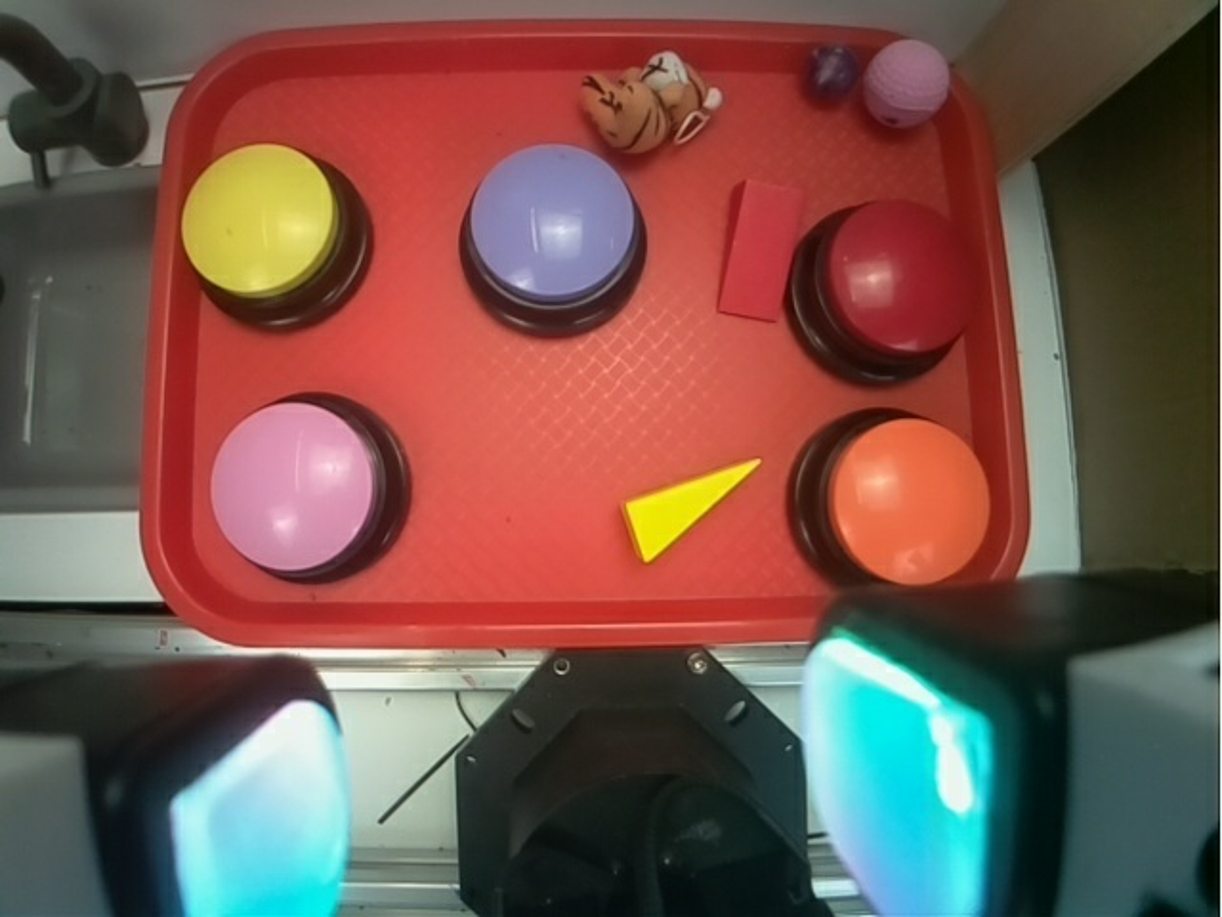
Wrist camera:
[request] If the image were flipped top-to-bottom, would the orange button at pixel 909,488 lie to the left or right of the yellow button at pixel 260,214?
[reply] right
[request] Rejecting the object shown lower in the frame, which of the orange button at pixel 909,488 or the yellow button at pixel 260,214 would be chosen?
[reply] the yellow button
[request] Which side of the red button at pixel 902,272, left or right, should a spoon go if it must sit between the red button at pixel 902,272 and the yellow button at pixel 260,214 in the picture?
[reply] left
